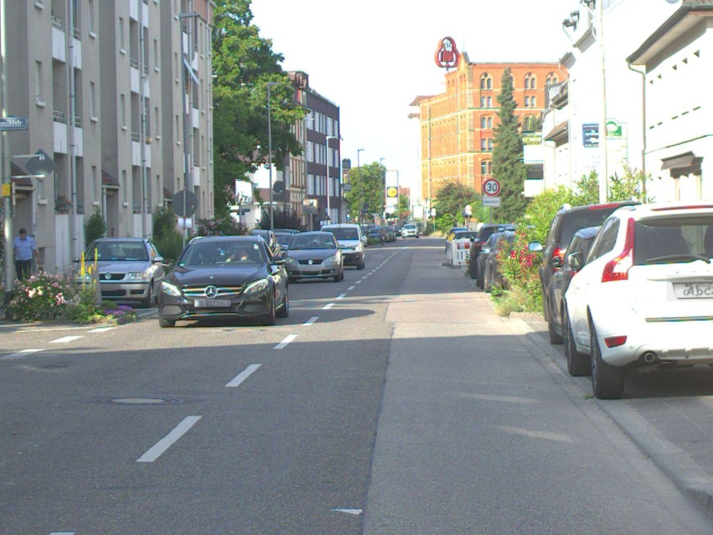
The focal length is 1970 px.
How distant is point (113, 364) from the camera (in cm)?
2158

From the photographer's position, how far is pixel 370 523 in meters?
10.1

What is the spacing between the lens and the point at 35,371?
20650mm

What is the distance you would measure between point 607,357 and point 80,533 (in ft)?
34.9

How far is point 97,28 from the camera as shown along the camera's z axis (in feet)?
207

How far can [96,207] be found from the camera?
62894mm

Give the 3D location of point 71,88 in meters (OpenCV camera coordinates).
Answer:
(-8.73, -5.43, 60.04)

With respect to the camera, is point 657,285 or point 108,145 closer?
point 657,285

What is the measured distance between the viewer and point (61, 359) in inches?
891

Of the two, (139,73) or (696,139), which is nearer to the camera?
(696,139)

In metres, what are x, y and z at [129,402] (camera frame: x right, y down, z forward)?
(-1.93, 1.15, 16.75)

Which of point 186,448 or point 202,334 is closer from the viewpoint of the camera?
point 186,448

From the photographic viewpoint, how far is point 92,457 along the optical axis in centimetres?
1296

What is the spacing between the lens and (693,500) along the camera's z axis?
11.1 metres

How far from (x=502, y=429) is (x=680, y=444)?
1634 mm

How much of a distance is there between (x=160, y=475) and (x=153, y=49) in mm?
64823

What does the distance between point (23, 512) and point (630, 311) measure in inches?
285

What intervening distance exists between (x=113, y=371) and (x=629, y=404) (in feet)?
20.2

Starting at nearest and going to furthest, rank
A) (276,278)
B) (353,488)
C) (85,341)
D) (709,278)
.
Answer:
(353,488)
(709,278)
(85,341)
(276,278)

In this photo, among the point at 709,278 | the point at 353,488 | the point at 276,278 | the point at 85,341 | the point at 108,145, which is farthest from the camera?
the point at 108,145

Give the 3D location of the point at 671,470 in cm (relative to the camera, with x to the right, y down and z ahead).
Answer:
(201, 129, 1256)

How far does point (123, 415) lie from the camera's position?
15.6 m

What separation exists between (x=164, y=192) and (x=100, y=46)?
1632 centimetres
